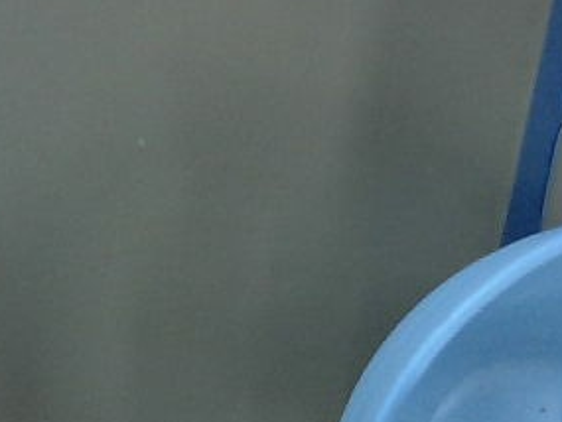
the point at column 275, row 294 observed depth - 219 millimetres
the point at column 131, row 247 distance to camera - 209 millimetres
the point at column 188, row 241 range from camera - 212 millimetres
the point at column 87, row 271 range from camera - 208 millimetres
